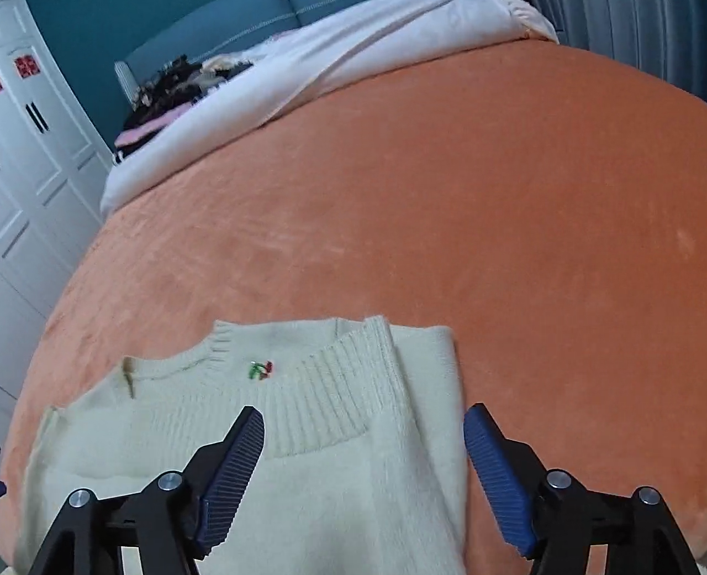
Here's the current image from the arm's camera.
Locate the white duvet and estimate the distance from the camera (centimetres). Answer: (339, 58), 85.0 cm
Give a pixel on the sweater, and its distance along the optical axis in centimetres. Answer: (318, 506), 16.5 cm
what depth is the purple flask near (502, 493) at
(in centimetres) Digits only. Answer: Not in view
